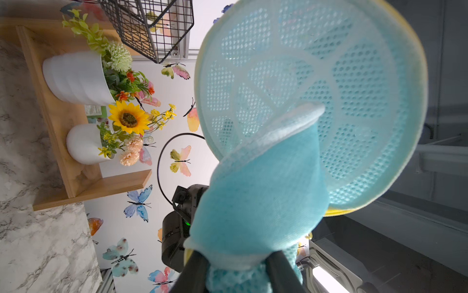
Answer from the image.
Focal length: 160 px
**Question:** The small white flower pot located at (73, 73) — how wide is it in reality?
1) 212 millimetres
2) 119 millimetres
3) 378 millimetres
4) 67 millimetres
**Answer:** 2

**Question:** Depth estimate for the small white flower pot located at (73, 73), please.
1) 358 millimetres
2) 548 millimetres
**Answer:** 1

